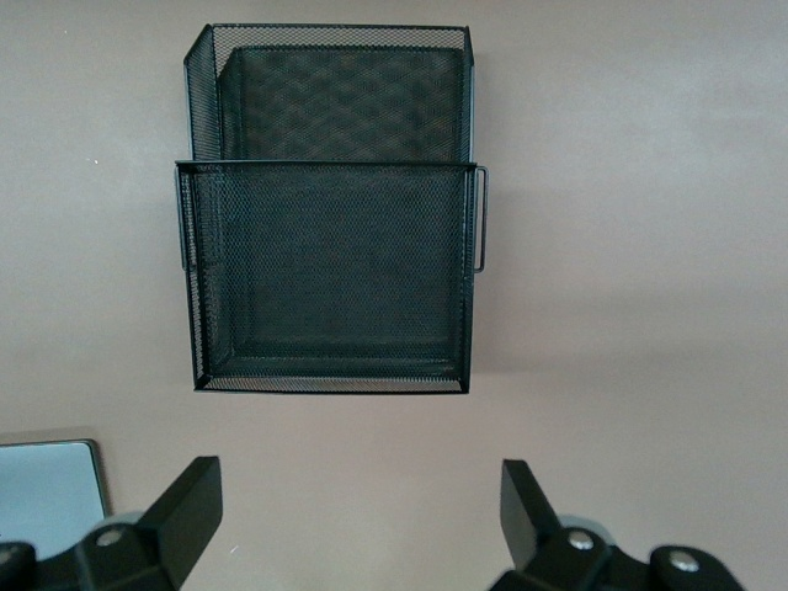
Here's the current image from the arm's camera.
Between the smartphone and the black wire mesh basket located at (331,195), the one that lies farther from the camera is the smartphone.
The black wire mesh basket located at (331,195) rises 13.8 cm from the table.
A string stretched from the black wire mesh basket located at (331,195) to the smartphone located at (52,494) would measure 53.6 cm.
